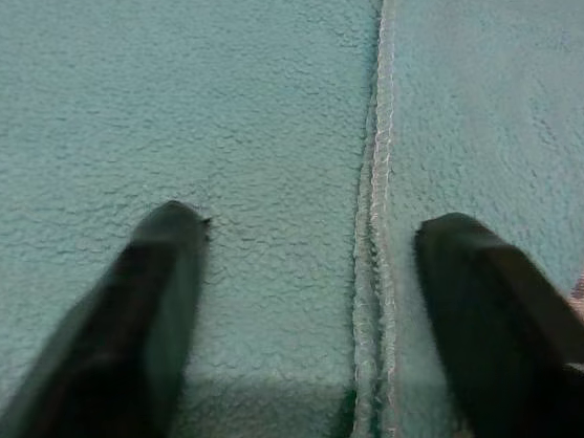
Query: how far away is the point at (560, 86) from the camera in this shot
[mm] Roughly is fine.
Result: 139 mm
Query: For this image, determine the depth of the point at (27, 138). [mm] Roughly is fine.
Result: 102 mm
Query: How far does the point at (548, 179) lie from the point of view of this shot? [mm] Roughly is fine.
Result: 118 mm
